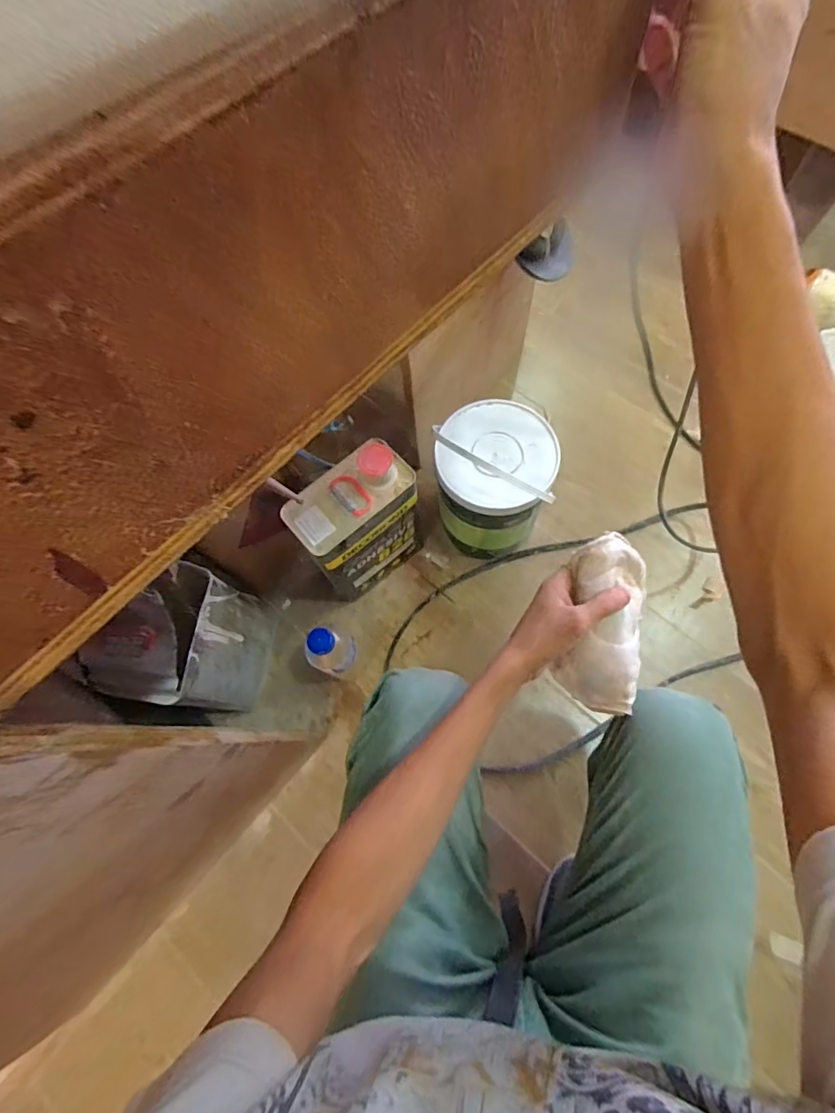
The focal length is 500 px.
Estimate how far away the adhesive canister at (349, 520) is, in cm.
74.8
